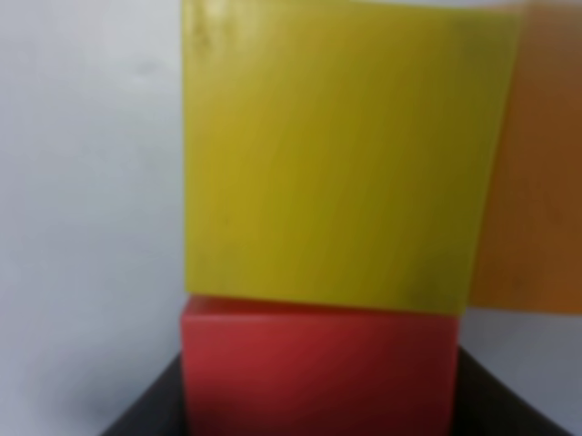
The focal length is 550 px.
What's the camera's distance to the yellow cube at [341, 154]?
The yellow cube at [341, 154] sits about 76 mm away.
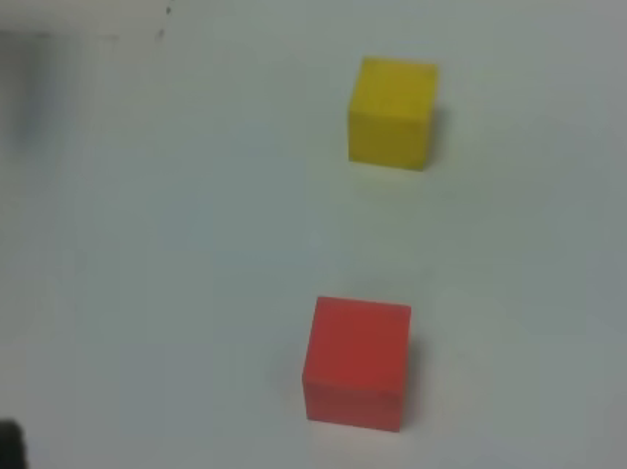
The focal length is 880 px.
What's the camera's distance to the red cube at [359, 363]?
The red cube at [359, 363] sits about 356 mm away.
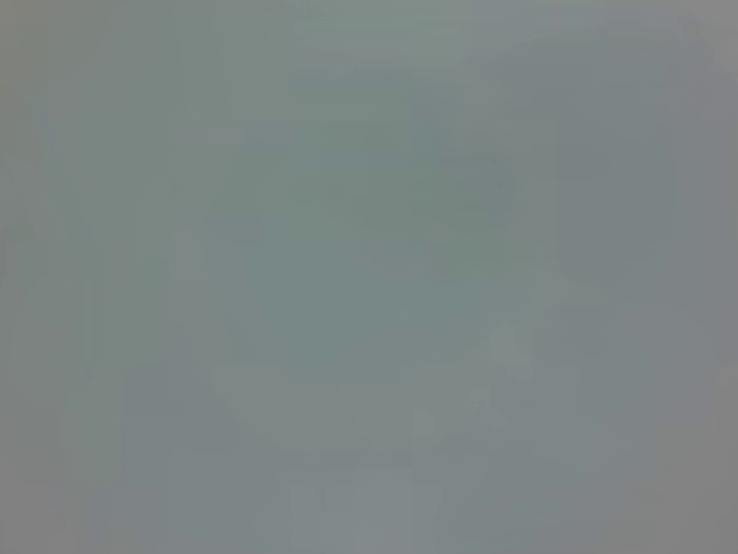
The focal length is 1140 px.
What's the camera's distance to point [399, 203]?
Point [399, 203] sits about 445 mm away.
